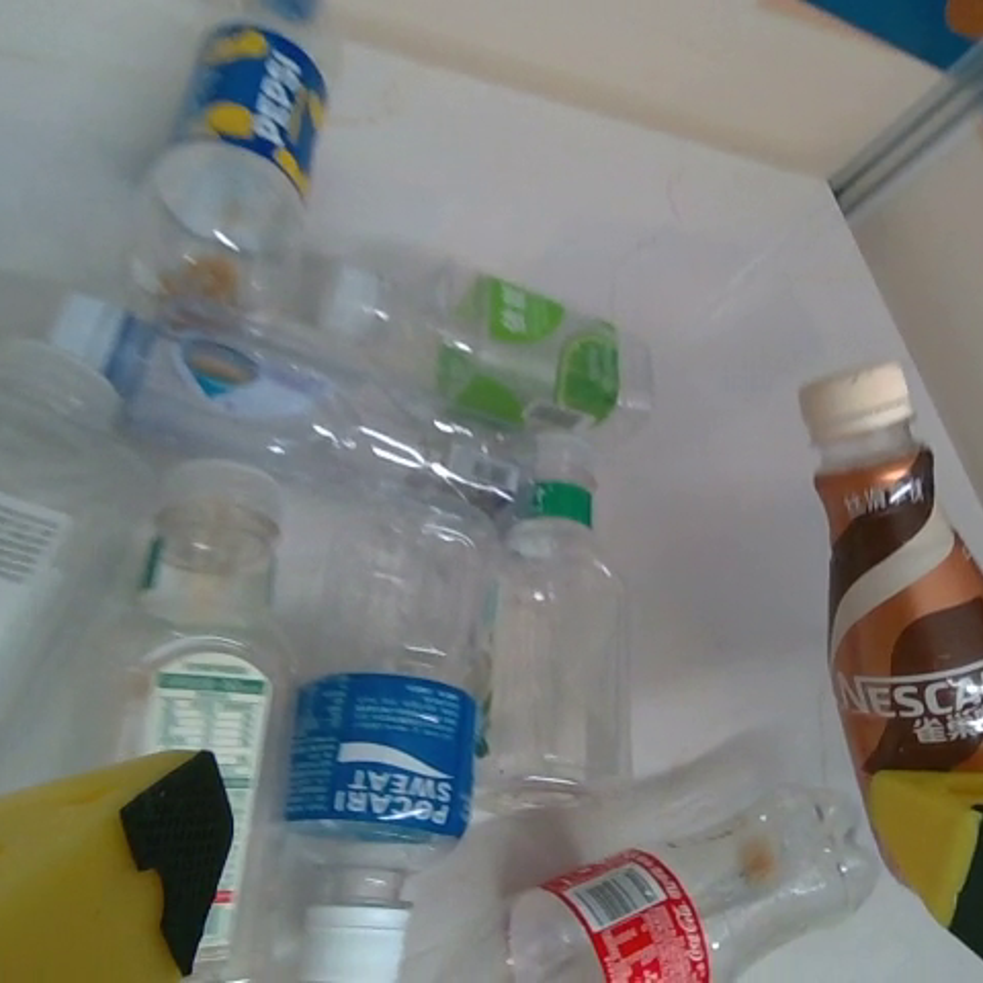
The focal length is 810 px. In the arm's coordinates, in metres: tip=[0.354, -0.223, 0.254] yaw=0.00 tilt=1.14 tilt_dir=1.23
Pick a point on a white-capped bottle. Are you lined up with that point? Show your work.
White-capped bottle: at (226, 193)
Going straight down, the gripper lands at: (244, 916)
Gap right in the image ≈ -0.066 m
Gap up in the image ≈ 0.242 m
Image right, in the arm's axes = (cos(yaw), sin(yaw)) = (cos(0.00), sin(0.00)) = (1.000, 0.000)
Image up, in the arm's axes = (-sin(yaw), cos(yaw)) = (0.000, 1.000)
Move = gap right · image right + gap up · image up = -0.066 · (1.000, 0.000) + 0.242 · (0.000, 1.000) = (-0.066, 0.242) m
Target = tip + move = (0.354, -0.223) + (-0.066, 0.242) = (0.288, 0.019) m
Length of the move = √((-0.066)² + 0.242²) = 0.251 m
Lined up (within 0.02 m)? 0.251 ≥ 0.02, so no
